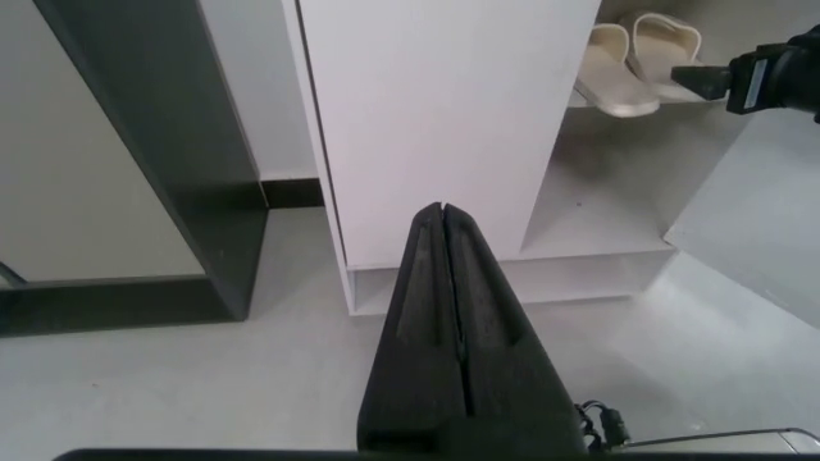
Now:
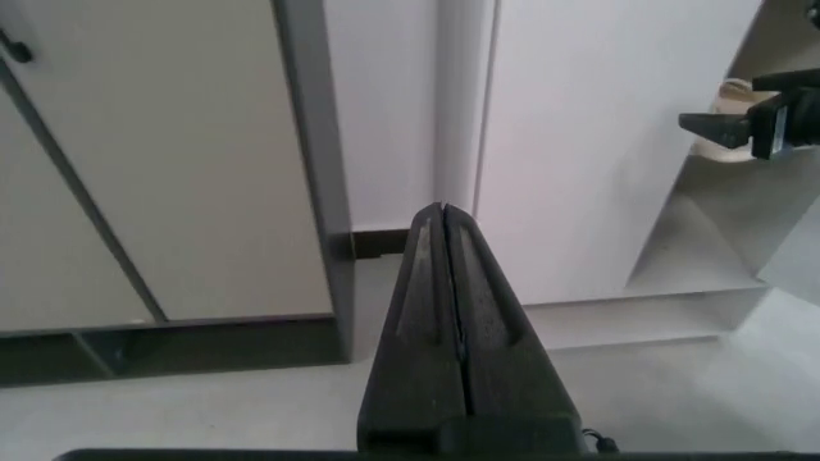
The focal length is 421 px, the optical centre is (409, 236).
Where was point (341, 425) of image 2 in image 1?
[226, 385]
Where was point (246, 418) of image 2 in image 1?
[131, 377]
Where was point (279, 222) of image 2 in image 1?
[108, 182]
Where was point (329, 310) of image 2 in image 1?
[201, 271]
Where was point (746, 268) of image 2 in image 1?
[657, 227]
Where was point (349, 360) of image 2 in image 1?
[241, 318]
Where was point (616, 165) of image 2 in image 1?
[484, 119]
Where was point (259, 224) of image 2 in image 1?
[85, 185]
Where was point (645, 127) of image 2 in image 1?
[508, 75]
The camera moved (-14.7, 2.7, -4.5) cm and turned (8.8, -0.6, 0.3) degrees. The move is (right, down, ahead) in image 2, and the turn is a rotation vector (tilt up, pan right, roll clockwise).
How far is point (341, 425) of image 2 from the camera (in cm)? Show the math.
Match in image 1: (226, 385)
Lens distortion: small
Corrected for the turn = (226, 385) rotated by (-8.8, 0.6, -0.3) degrees = (220, 463)
Shift in x = 220 - 341 = -121 px
Pixels from centre = 220 - 409 = -189 px
Depth = (focal length * move right - pixels from centre * move ahead) / shift = (421 * (-14.7) - (-189) * (-4.5)) / (-121) = (-6188.7 - 850.5) / (-121) = -7039.2 / (-121) = 58.2 cm
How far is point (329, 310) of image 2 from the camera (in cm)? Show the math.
Match in image 1: (201, 271)
Lens distortion: small
Corrected for the turn = (201, 271) rotated by (-8.8, 0.6, -0.3) degrees = (202, 338)
Shift in x = 202 - 329 = -127 px
Pixels from centre = 202 - 409 = -207 px
Depth = (focal length * move right - pixels from centre * move ahead) / shift = (421 * (-14.7) - (-207) * (-4.5)) / (-127) = (-6188.7 - 931.5) / (-127) = -7120.2 / (-127) = 56.1 cm
